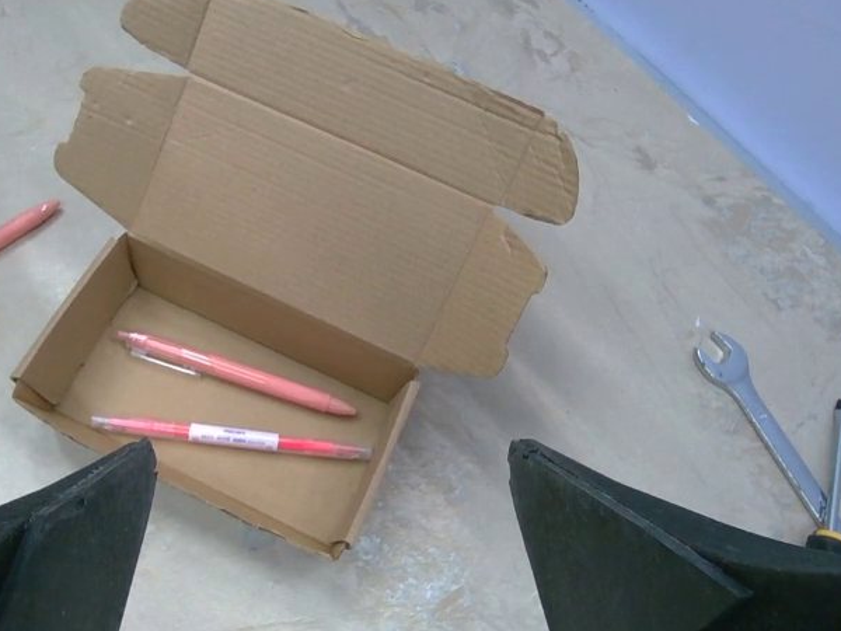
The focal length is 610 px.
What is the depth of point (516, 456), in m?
0.14
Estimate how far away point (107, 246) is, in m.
0.33
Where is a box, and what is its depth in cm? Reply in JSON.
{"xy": [302, 171], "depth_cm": 30.9}
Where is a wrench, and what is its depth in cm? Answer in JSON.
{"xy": [728, 372], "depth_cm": 39.4}
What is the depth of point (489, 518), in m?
0.34
